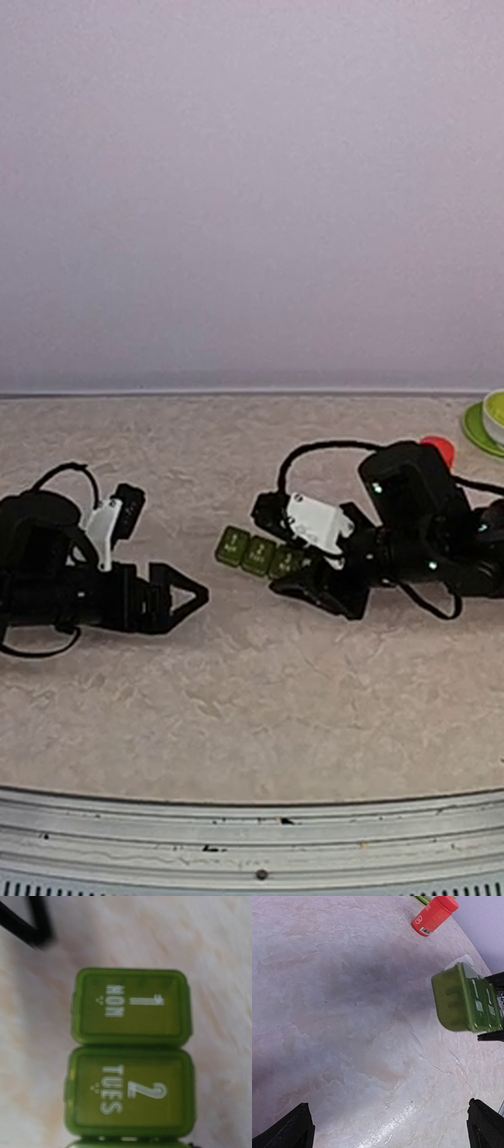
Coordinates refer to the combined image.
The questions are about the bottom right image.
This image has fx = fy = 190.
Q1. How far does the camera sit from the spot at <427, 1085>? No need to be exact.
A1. About 0.23 m.

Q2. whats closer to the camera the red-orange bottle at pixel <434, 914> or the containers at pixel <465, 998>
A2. The containers is in front.

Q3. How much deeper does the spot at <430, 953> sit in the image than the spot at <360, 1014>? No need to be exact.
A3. About 0.14 m.

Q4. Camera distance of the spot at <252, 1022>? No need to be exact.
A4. Around 0.16 m.

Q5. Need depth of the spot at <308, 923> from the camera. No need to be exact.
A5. Maybe 0.23 m.

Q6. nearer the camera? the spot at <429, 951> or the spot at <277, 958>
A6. Looks like the spot at <277, 958>.

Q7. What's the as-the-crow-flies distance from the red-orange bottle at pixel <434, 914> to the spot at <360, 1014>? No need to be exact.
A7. Best guess: 0.27 m.

